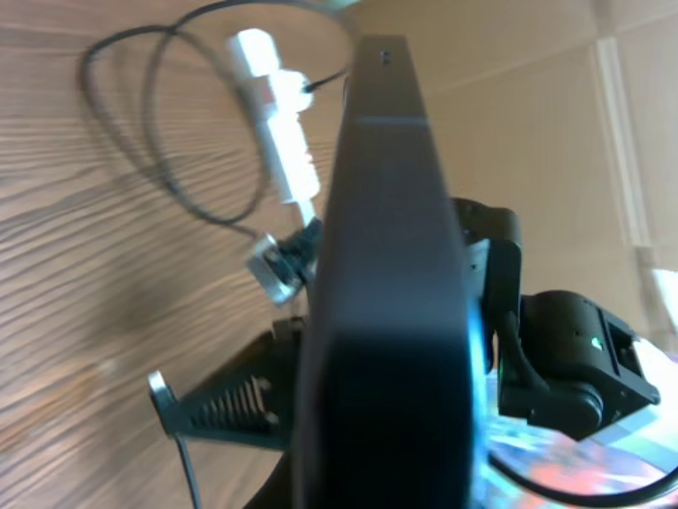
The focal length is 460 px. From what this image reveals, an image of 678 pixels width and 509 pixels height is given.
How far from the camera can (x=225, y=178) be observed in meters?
0.479

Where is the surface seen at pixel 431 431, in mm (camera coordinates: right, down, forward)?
(9, 17, 44)

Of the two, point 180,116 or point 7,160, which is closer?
point 7,160

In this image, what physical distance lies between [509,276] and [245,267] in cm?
29.6

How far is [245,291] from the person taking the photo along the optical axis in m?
0.472

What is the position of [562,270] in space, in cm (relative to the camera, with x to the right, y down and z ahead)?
(44.1, 3.2, 89.3)

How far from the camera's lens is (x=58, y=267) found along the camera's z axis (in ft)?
0.991

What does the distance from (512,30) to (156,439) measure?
0.851 meters

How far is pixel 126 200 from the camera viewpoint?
36.1cm

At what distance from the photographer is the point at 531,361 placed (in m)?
0.270

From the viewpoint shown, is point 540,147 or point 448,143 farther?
point 448,143

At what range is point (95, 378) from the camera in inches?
12.16

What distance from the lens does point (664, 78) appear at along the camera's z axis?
757 millimetres

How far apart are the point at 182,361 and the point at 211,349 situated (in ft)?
0.113

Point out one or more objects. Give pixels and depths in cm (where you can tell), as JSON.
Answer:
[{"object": "socket", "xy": [278, 119], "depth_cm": 54.6}, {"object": "phone", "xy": [382, 284]}]

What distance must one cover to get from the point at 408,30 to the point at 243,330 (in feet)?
2.309

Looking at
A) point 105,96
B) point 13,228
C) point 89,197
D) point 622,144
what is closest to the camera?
point 13,228

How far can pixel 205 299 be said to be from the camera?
419mm
